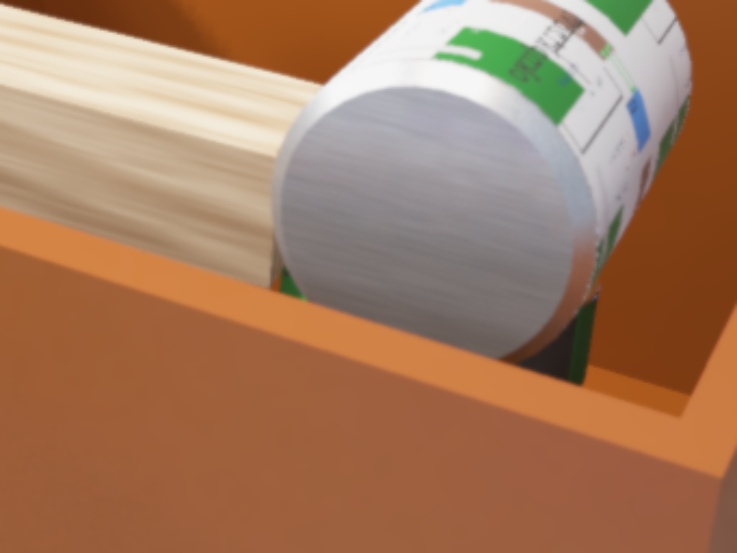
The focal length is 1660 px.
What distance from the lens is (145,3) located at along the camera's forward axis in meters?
0.558

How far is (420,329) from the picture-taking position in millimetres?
368

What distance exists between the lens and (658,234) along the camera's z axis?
52.2 cm

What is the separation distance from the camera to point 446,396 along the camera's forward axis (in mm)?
324

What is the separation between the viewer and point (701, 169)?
0.501 m

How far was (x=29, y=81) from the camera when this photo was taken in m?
0.416

